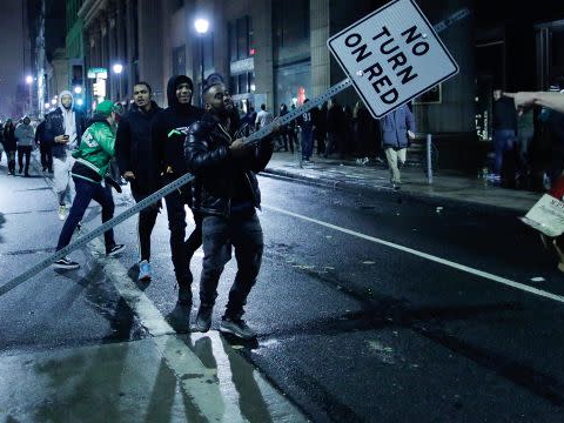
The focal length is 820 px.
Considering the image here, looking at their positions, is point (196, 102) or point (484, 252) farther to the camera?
point (196, 102)

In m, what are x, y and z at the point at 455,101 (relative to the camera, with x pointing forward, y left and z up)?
(22.36, -4.73, 3.00)

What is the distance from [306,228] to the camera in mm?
11729

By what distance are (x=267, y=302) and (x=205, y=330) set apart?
1201 mm

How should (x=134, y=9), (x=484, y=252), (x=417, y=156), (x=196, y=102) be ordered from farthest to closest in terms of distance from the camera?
(x=134, y=9) → (x=196, y=102) → (x=417, y=156) → (x=484, y=252)

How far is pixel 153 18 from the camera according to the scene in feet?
206

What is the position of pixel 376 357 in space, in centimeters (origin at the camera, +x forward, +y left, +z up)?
(537, -62, -96)

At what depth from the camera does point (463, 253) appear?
372 inches

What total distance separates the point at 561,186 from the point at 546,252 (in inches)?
240

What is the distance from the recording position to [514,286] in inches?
299

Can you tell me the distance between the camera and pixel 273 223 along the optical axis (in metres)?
12.3

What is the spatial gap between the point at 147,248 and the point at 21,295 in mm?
1295

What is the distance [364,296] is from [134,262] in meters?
3.09

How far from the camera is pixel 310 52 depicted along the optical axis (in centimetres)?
3154

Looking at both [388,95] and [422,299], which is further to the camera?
[422,299]

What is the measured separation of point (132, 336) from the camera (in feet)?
19.8

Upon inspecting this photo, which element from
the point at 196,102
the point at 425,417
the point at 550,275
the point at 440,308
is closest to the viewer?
the point at 425,417

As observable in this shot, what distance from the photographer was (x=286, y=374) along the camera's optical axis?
5049mm

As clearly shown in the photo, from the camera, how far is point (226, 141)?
567 cm

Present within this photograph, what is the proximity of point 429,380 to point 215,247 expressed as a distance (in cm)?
174

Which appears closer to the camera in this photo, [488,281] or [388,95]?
[388,95]

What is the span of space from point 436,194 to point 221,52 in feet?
101

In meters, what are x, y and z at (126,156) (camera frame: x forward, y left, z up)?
(8.04, 1.51, 0.53)
